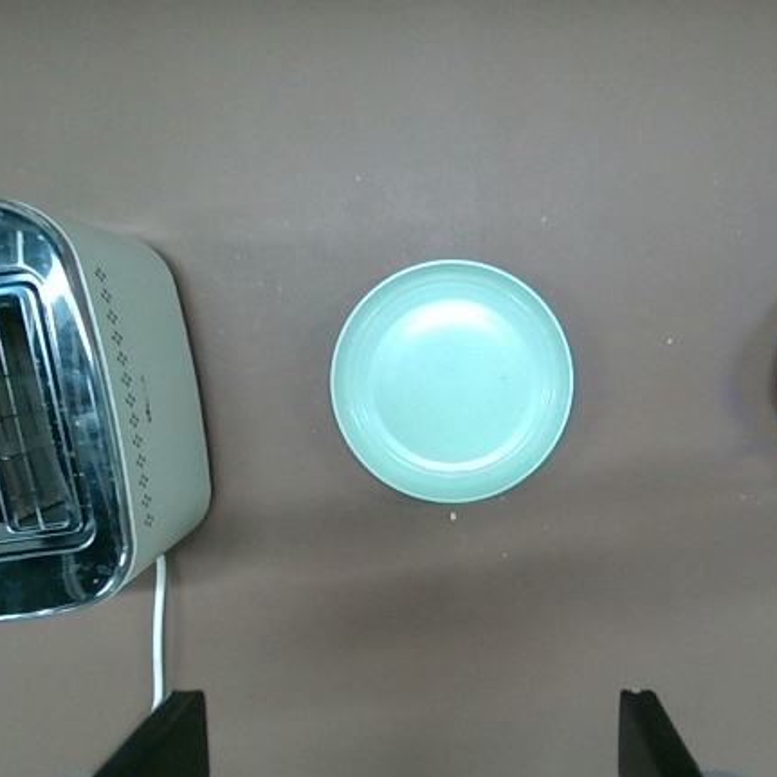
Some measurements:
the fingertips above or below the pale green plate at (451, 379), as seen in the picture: Below.
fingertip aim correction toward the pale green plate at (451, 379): Right: 0 inches; up: 3 inches.
